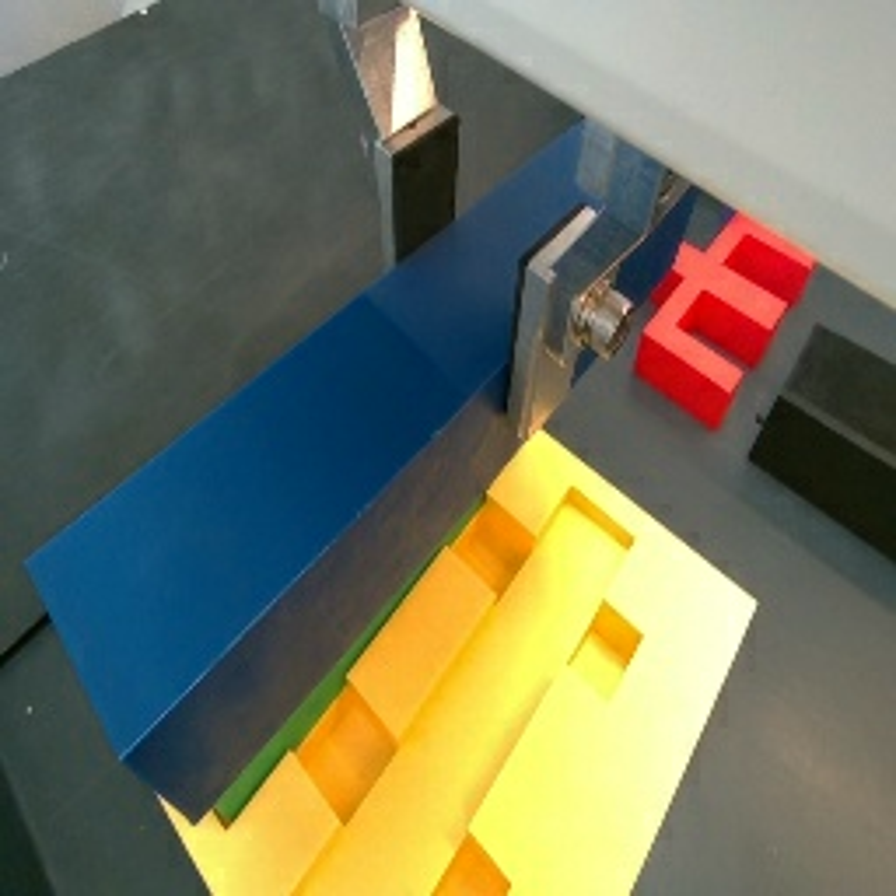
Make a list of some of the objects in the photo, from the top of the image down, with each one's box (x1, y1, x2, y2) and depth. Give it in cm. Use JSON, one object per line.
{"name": "red plastic block", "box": [637, 217, 812, 427], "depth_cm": 40.8}
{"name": "black rectangular block", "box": [749, 326, 896, 560], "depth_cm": 32.0}
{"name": "green plastic piece", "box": [214, 504, 480, 826], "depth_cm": 24.1}

